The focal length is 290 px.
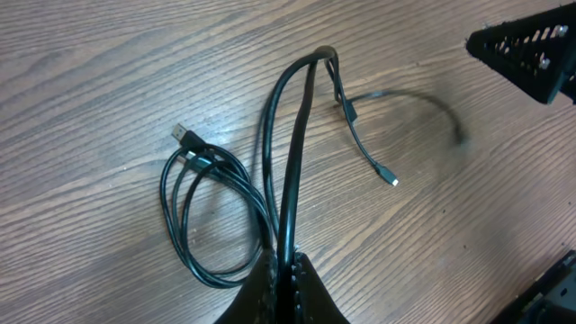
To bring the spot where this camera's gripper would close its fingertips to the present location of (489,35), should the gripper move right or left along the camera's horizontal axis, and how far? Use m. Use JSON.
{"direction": "right", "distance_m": 0.163}

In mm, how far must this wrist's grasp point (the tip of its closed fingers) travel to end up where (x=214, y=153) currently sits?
220

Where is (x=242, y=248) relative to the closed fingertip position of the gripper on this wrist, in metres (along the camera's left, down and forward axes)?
(0.047, 0.055, 0.206)

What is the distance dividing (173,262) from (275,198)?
11.9 cm

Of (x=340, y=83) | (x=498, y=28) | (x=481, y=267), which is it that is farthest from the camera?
(x=481, y=267)

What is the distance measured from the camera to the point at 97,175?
267 millimetres

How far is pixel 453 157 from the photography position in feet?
1.339

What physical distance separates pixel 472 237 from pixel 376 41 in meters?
0.298

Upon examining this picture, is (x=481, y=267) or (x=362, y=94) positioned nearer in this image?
(x=362, y=94)

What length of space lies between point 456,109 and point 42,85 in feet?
1.615

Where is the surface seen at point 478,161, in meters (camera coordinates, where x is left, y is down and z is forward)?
(-0.275, -0.001, 0.422)

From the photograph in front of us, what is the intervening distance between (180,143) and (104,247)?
0.381ft

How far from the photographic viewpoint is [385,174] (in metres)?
0.364

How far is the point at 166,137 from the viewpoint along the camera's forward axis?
290mm

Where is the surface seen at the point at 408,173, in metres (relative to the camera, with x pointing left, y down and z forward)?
(-0.155, 0.014, 0.380)

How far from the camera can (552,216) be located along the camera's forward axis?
459 mm

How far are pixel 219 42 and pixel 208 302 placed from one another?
27.0cm

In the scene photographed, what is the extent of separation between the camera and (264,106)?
32.7cm

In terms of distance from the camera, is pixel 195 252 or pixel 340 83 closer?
pixel 195 252

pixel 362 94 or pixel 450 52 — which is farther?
pixel 450 52

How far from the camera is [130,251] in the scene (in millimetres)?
268

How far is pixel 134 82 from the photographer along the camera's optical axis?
287mm

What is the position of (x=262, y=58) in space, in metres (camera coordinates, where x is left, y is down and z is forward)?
(0.030, -0.119, 0.334)

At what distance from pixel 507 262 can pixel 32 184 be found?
575mm

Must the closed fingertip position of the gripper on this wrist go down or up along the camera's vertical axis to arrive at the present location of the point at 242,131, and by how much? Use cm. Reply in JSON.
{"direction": "up", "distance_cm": 6.7}

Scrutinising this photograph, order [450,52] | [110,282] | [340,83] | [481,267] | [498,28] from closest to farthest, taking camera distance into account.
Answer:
[498,28] < [110,282] < [340,83] < [481,267] < [450,52]

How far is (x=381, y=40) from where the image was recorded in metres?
0.392
